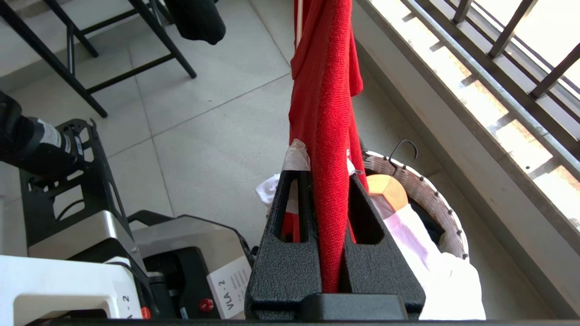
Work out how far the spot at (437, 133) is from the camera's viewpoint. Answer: I'd say 0.840 metres.
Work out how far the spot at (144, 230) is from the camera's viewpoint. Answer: I'd say 0.715 metres.
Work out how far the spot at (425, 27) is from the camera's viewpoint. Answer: I'd say 0.802 metres.
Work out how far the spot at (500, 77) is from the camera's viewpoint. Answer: I'd say 0.659 metres.
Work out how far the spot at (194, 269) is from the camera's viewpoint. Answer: I'd say 0.654 metres.
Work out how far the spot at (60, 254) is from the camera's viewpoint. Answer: I'd say 0.464 metres.
